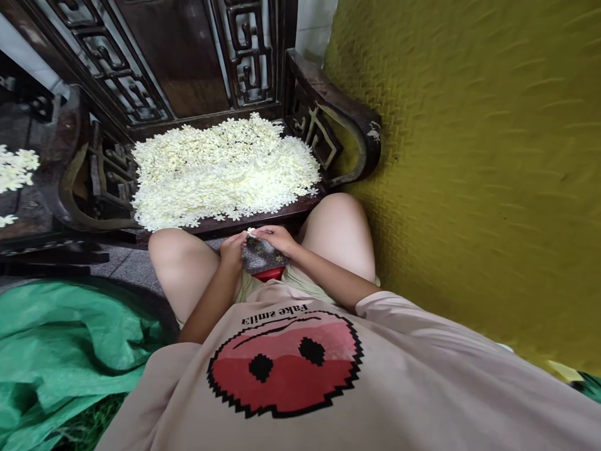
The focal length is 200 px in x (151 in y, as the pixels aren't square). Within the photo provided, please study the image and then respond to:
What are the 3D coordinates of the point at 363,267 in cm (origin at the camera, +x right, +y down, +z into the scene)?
(12.9, 12.0, 45.6)

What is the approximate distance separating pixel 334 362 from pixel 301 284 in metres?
0.234

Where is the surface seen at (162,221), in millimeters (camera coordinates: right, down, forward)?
(-373, -15, 475)

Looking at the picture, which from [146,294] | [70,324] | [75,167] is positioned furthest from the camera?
[146,294]

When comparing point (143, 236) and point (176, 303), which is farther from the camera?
point (143, 236)

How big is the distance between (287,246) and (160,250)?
268 mm

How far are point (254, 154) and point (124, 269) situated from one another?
0.860 m

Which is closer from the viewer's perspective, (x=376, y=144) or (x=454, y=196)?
(x=454, y=196)

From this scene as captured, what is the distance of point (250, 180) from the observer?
51.6 cm

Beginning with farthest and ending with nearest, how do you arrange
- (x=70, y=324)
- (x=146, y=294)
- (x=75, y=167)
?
(x=146, y=294) > (x=70, y=324) > (x=75, y=167)

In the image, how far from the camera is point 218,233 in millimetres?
870

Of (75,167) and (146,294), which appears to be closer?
(75,167)

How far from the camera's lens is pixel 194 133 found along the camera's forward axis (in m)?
0.585

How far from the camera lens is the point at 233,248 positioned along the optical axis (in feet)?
1.349

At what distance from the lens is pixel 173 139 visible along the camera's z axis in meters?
0.562

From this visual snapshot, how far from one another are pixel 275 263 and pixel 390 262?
1.534 feet

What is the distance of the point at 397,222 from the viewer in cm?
43.8

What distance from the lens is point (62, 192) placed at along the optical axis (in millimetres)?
269

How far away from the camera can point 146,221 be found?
1.558 ft

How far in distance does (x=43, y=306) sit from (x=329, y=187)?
0.926 metres

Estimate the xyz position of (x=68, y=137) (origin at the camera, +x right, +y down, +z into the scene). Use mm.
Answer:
(-491, -251, 332)

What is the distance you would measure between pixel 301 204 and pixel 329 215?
0.148m

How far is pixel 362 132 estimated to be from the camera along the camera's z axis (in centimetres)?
39.4
